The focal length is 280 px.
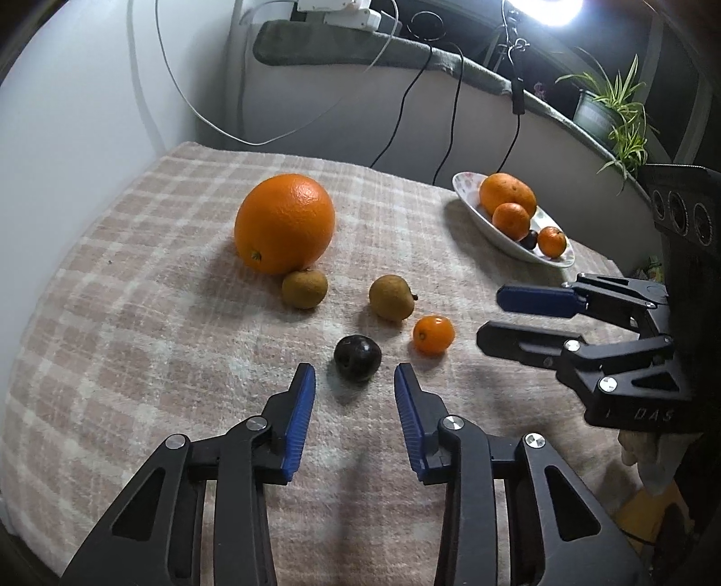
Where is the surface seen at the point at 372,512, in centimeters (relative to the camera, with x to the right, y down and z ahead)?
(0.8, 9.8, 10.0)

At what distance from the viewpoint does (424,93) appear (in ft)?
1.122

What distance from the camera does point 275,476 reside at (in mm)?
64

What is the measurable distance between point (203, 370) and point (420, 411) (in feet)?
0.360

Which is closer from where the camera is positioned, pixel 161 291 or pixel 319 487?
pixel 319 487

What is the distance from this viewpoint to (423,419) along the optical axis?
0.262ft

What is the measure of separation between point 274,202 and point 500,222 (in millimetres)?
203

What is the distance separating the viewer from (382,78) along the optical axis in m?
0.332

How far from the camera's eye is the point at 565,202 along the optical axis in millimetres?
449

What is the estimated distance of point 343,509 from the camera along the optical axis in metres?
0.099

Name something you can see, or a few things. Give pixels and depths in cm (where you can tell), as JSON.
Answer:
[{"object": "dark plum", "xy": [357, 355], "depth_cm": 13.5}, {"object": "big orange", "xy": [285, 223], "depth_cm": 14.7}, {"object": "checked cloth", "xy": [135, 316], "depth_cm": 13.3}, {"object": "small orange", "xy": [434, 334], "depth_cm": 15.5}, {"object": "brown fruit", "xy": [304, 289], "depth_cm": 15.9}, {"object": "potted plant", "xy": [609, 113]}]

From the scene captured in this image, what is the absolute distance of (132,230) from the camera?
17.7cm

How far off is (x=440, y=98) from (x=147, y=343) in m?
0.486

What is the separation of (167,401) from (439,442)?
0.414 ft

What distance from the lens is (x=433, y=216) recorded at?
279mm

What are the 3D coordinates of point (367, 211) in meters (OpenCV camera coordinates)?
(0.012, -0.084, 0.255)

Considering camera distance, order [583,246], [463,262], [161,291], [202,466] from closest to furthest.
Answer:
[202,466], [161,291], [463,262], [583,246]

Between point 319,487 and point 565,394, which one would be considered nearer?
point 319,487
